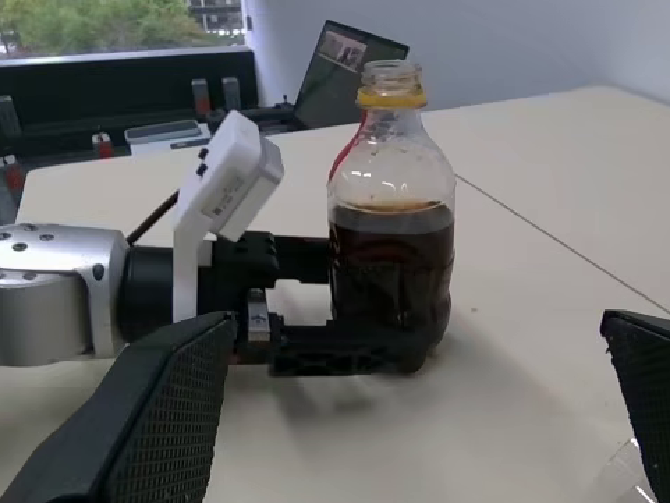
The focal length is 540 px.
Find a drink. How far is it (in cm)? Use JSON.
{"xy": [393, 247], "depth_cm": 25.7}
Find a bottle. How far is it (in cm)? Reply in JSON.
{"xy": [390, 184], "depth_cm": 25.2}
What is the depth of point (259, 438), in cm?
25.6
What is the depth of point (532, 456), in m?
0.247
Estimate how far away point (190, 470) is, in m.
0.079
